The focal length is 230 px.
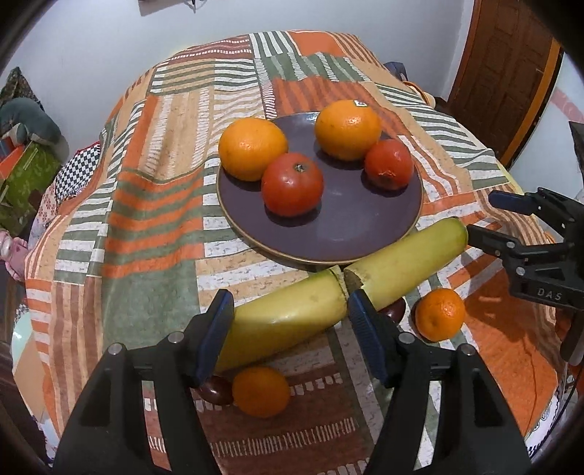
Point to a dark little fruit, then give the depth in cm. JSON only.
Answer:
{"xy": [215, 389], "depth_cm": 10.8}

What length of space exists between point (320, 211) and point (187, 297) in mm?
128

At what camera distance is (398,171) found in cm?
16.8

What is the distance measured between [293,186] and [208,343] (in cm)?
11.4

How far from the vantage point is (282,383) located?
0.11 m

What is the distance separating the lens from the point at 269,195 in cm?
16.0

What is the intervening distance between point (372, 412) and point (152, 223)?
0.797ft

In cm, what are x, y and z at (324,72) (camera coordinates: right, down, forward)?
(5.8, -30.3, 33.4)

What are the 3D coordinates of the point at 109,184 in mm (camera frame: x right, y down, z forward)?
(-258, -72, 232)

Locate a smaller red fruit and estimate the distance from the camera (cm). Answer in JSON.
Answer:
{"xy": [389, 164], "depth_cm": 16.8}

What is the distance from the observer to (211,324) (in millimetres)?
84

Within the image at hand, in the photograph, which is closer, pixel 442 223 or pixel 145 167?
pixel 442 223

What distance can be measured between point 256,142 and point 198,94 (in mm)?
227

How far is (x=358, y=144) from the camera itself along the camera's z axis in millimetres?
186

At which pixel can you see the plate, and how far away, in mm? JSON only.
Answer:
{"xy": [365, 234], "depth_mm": 173}

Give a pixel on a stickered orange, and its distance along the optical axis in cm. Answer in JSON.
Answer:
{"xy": [348, 130], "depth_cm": 18.1}

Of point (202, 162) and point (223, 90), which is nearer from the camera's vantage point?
point (202, 162)

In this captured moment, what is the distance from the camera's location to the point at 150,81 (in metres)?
0.27

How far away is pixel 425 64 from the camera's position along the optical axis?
3.903ft

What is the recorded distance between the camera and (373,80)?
1.139ft
